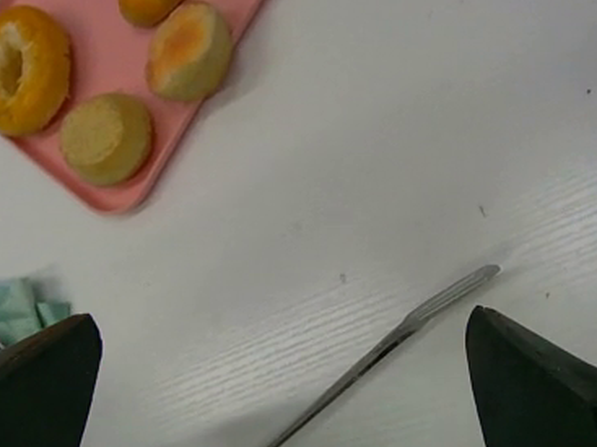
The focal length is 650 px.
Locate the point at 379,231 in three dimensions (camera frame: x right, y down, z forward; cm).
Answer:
(4.9, 0.5, 38.7)

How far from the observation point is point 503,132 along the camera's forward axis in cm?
36.6

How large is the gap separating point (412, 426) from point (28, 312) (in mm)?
280

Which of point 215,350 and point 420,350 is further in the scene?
point 215,350

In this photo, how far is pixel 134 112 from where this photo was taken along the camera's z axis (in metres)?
0.43

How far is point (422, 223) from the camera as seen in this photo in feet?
1.24

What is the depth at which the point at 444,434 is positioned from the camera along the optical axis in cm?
35.5

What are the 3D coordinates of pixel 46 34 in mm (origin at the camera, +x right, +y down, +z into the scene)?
(-184, -138, 471)

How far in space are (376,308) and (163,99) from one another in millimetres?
210

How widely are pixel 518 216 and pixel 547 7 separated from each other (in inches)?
4.80

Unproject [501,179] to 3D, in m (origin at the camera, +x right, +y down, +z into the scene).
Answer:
(0.115, -0.025, 0.363)

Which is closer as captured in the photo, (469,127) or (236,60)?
(469,127)

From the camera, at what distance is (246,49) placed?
440mm

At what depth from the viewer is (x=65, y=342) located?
129 millimetres

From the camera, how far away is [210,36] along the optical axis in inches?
15.70

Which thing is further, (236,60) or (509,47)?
(236,60)

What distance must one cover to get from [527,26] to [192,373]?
0.30 metres

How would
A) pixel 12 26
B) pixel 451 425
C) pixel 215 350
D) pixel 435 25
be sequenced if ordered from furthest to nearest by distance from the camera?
pixel 12 26, pixel 215 350, pixel 435 25, pixel 451 425

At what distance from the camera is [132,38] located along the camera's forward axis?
0.48 metres

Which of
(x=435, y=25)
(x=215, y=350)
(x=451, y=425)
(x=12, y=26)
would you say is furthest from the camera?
(x=12, y=26)

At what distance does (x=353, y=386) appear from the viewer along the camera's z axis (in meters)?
0.38

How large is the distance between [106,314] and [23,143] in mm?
158

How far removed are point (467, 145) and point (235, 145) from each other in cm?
15.3
